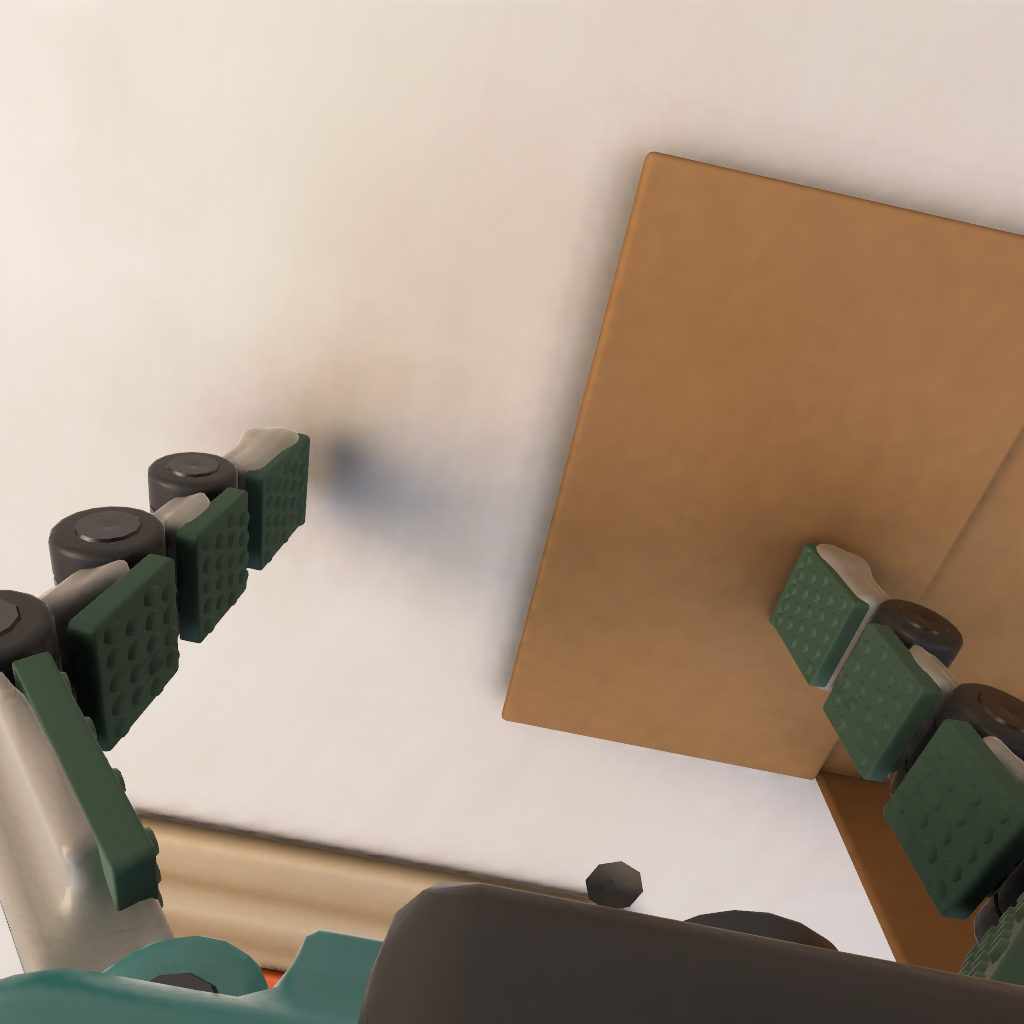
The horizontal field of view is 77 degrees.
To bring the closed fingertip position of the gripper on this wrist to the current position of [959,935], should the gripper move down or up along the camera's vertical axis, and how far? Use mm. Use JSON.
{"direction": "down", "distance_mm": 90}

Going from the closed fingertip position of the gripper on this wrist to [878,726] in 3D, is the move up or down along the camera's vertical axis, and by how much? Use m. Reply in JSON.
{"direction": "down", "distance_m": 0.033}

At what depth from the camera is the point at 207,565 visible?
10.5 cm

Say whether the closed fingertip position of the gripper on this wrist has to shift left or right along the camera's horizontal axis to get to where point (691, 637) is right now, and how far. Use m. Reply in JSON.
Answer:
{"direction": "right", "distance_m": 0.035}

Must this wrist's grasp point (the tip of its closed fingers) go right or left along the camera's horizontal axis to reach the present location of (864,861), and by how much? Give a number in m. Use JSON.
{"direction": "right", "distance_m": 0.076}

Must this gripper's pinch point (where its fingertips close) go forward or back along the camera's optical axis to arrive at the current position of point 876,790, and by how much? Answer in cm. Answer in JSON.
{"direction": "forward", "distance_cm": 2.9}

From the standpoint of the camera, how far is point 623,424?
137 mm

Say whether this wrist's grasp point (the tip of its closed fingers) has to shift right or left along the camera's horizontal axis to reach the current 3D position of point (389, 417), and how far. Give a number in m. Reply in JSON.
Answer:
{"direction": "left", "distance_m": 0.038}

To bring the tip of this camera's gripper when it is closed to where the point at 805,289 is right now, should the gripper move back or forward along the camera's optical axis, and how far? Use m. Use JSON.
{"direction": "back", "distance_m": 0.027}

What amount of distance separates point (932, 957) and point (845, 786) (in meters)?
0.044

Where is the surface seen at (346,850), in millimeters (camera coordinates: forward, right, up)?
(221, -57, -116)

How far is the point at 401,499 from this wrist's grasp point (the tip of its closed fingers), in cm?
3.9

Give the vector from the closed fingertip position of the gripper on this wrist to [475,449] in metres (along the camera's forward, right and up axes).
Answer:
(0.003, -0.018, 0.019)

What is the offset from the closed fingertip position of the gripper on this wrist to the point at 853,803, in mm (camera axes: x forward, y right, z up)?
(23, 82, -73)

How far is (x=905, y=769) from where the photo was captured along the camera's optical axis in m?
0.110

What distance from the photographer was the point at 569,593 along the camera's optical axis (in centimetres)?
15.7

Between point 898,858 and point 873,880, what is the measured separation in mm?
12

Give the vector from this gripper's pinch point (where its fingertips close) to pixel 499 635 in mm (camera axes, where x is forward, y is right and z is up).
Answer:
(27, -13, -29)

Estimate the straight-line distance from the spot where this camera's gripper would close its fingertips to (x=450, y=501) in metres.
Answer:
0.027
